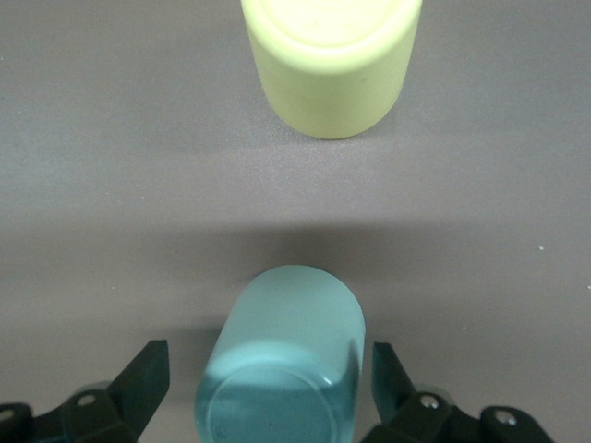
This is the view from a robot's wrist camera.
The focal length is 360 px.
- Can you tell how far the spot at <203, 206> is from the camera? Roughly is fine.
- 199 millimetres
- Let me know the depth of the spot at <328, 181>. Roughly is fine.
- 192 millimetres
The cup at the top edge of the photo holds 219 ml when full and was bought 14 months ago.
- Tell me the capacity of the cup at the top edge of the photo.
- The cup at the top edge holds 219 ml.
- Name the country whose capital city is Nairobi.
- Nairobi is the capital of Kenya.
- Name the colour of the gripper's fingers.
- Black
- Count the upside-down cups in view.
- Two cups
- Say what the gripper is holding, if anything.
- It doesn't appear to be holding anything yet, though its open fingers are on either side of a light blue cup.
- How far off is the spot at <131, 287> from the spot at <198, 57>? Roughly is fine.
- 135 millimetres
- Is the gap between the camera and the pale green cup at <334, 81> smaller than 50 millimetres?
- no
